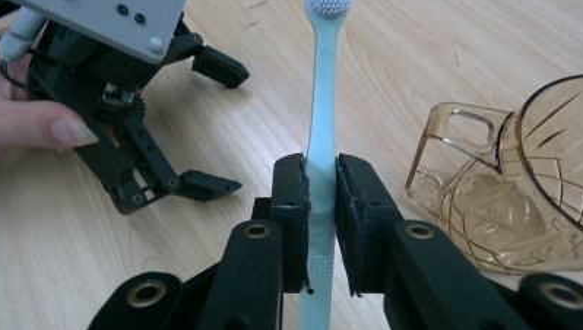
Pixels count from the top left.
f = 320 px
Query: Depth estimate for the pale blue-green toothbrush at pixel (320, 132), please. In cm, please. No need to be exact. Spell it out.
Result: Ten centimetres.
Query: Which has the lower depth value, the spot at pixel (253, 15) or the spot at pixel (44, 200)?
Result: The spot at pixel (44, 200).
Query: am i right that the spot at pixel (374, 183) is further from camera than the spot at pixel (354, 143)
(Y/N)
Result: N.
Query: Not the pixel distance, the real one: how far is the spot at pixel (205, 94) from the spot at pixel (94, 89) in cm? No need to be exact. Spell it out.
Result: Eleven centimetres.
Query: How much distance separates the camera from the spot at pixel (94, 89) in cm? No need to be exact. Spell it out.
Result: Seventeen centimetres.
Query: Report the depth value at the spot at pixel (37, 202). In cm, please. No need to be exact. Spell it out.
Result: Twenty-four centimetres.
